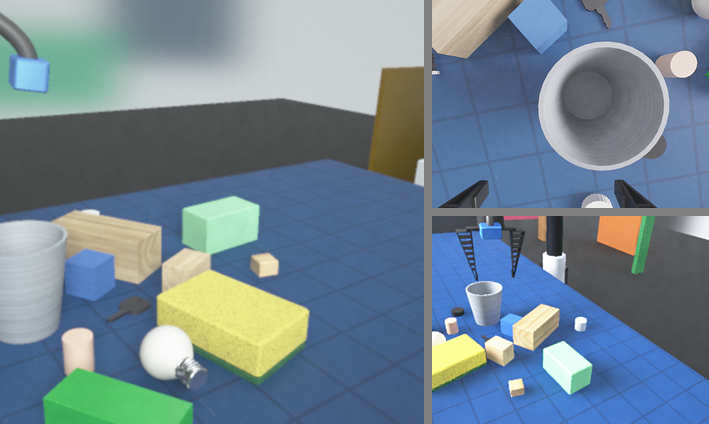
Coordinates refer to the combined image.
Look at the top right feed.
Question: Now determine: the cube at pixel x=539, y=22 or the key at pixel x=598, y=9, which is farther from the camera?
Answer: the key

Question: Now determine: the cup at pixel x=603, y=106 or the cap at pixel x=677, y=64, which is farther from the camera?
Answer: the cup

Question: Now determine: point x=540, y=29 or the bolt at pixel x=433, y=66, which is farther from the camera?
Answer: the bolt at pixel x=433, y=66

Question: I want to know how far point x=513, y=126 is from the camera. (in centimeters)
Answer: 19.6 cm

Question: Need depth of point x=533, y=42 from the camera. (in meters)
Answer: 0.153 m

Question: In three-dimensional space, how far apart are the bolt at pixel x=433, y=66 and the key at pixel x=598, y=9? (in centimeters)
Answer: 16.7 cm

